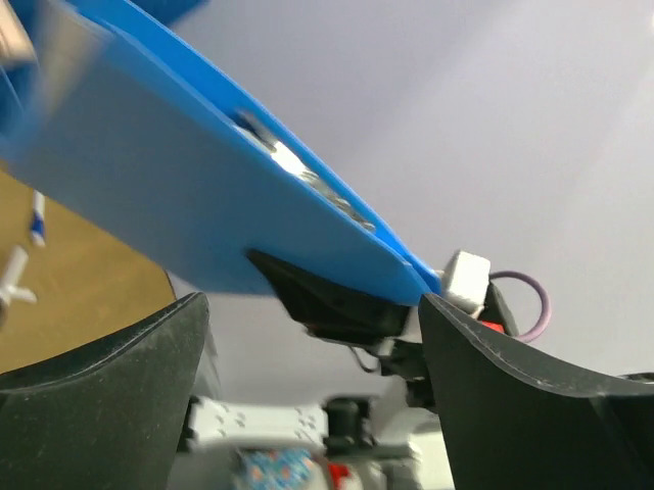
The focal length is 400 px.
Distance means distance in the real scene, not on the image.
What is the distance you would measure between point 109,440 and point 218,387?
904 millimetres

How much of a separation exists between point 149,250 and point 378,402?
0.38 meters

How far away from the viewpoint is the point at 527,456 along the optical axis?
0.07 meters

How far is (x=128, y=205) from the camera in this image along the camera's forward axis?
325 millimetres

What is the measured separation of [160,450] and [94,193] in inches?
11.05

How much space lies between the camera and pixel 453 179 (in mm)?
720

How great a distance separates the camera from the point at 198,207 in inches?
11.53

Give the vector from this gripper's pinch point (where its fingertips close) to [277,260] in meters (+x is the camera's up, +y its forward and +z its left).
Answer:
(0.010, 0.166, 0.035)

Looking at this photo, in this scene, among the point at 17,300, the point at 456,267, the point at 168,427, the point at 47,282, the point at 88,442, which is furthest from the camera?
the point at 47,282

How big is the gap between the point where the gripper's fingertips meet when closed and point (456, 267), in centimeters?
15.5

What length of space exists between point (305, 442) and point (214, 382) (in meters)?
0.40

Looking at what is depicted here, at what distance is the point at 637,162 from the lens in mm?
656

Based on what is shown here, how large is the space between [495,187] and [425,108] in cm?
18.6

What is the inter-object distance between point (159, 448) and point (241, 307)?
0.80 meters

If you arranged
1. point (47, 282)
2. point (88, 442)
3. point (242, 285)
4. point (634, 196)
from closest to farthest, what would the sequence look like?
point (88, 442)
point (242, 285)
point (47, 282)
point (634, 196)

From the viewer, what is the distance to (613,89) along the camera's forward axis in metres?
0.63

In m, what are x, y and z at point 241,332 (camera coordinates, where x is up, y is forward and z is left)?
(-0.187, 0.906, 0.200)

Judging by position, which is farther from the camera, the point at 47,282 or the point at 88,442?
the point at 47,282

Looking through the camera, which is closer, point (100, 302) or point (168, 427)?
point (168, 427)

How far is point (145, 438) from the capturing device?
0.10 metres

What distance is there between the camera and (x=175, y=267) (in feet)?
1.37

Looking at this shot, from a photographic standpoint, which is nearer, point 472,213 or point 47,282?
point 47,282

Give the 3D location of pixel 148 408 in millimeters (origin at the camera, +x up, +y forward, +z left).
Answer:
(-40, 101, 46)

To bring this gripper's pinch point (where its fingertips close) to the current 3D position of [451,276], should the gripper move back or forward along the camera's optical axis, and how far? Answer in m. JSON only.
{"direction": "forward", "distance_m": 0.122}

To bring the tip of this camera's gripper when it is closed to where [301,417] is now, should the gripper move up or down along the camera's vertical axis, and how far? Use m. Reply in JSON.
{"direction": "down", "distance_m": 0.231}

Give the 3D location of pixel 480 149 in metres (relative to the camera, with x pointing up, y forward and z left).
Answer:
(0.176, 0.697, -0.264)

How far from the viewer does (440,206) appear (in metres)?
0.74
